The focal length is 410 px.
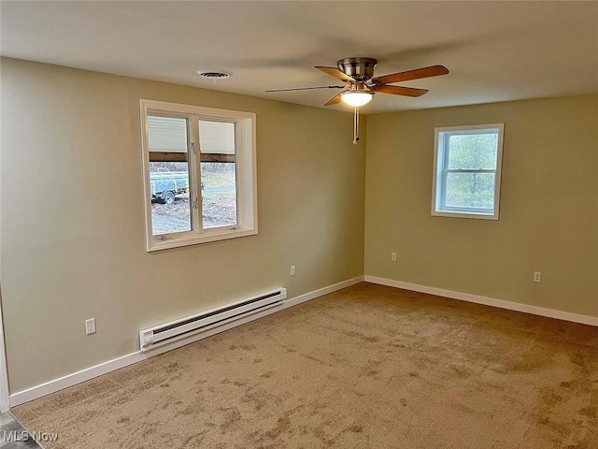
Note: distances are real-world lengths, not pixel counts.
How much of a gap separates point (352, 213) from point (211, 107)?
2.54m

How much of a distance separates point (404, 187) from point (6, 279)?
434 cm

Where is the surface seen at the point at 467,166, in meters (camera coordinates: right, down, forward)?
(2.02, -0.70, 4.96)

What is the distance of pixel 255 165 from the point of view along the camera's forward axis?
13.9 feet

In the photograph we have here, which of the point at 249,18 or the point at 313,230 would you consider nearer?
the point at 249,18

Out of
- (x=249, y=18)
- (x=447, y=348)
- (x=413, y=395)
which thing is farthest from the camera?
(x=447, y=348)

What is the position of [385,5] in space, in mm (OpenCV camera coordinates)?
(380, -963, 1823)

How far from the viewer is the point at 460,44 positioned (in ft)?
7.86

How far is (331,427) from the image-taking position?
2.54 metres

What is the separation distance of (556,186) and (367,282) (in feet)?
8.56

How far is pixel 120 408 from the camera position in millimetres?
2773

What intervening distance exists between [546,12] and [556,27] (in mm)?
268

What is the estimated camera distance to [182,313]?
3768mm

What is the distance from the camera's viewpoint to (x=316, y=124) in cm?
487

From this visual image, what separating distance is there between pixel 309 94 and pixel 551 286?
3258mm

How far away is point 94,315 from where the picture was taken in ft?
10.4

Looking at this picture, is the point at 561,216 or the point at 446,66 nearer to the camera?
the point at 446,66

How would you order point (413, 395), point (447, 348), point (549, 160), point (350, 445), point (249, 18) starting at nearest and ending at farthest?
point (249, 18), point (350, 445), point (413, 395), point (447, 348), point (549, 160)

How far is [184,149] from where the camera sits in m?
3.79

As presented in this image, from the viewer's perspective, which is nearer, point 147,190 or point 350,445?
point 350,445

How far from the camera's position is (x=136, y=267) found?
341 cm

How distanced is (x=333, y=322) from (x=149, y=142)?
249 cm

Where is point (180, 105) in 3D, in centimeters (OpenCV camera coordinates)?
(-102, -102, 357)
